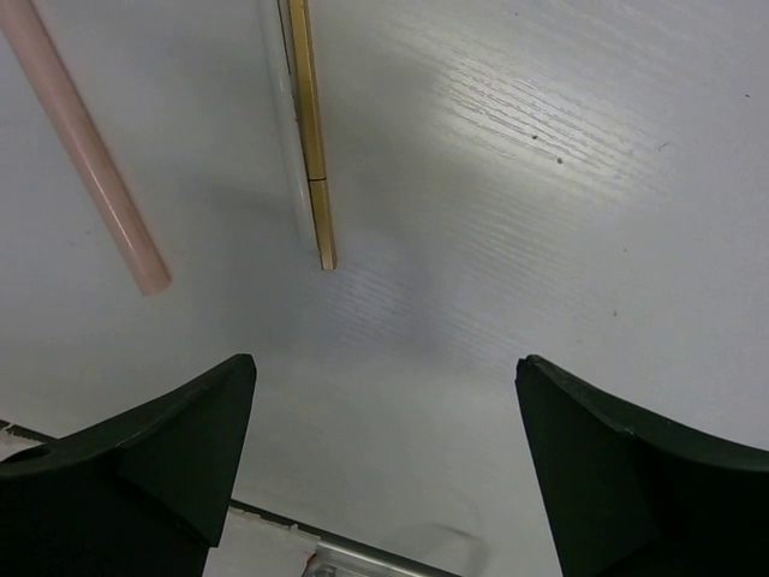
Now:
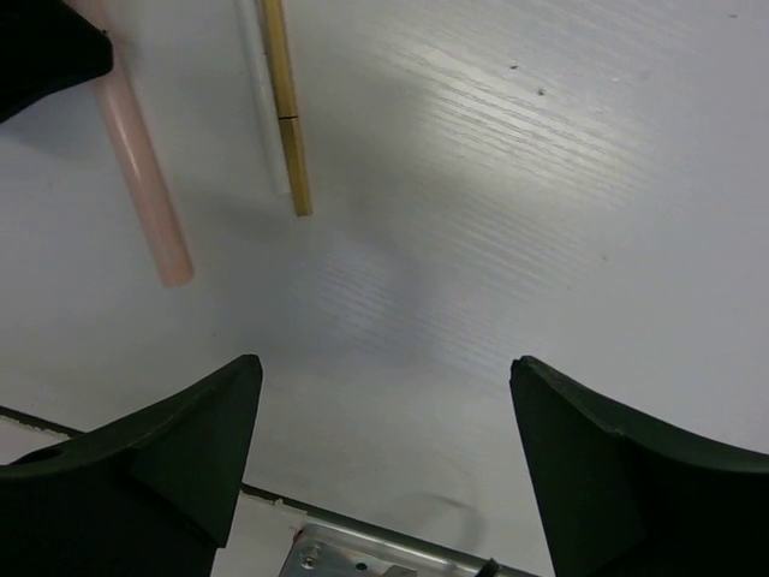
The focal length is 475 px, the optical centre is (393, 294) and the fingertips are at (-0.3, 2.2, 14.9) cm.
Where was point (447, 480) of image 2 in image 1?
[453, 509]
